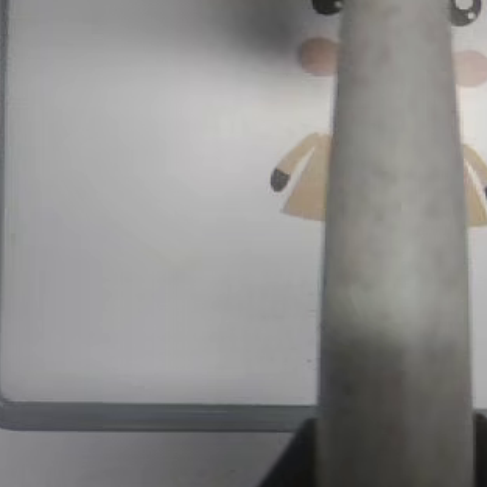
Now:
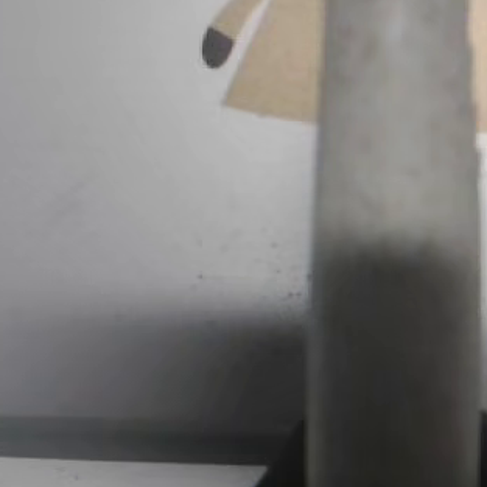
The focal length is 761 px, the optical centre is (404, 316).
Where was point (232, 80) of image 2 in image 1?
[288, 198]
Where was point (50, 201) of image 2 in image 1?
[172, 270]
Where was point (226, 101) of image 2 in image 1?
[283, 210]
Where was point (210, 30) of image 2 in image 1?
[276, 170]
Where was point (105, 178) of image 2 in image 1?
[207, 256]
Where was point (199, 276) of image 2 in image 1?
[265, 315]
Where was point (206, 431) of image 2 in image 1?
[266, 412]
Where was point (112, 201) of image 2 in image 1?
[212, 270]
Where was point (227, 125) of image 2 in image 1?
[285, 224]
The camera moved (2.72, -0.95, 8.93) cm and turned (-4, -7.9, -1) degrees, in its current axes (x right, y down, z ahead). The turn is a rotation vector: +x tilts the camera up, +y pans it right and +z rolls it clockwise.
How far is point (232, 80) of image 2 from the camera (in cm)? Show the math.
In image 1: (288, 198)
Lens distortion: small
Without the rotation = (288, 198) rotated by (4, 7.9, 1) degrees = (396, 143)
Parallax in x = 396 - 232 = 164 px
Pixels from centre = 396 - 404 = -8 px
Depth = (focal length * move right - pixels from centre * move ahead) / parallax = (761 * 2.72 - (-8) * 8.93) / 164 = (2069.92 - (-71.44)) / 164 = 2141.36 / 164 = 13.1 cm
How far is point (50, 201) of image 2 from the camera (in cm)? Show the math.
In image 1: (172, 270)
Lens distortion: small
Without the rotation = (172, 270) rotated by (4, 7.9, 1) degrees = (283, 216)
Parallax in x = 283 - 50 = 233 px
Pixels from centre = 283 - 404 = -121 px
Depth = (focal length * move right - pixels from centre * move ahead) / parallax = (761 * 2.72 - (-121) * 8.93) / 233 = (2069.92 - (-1080.53)) / 233 = 3150.45 / 233 = 13.5 cm
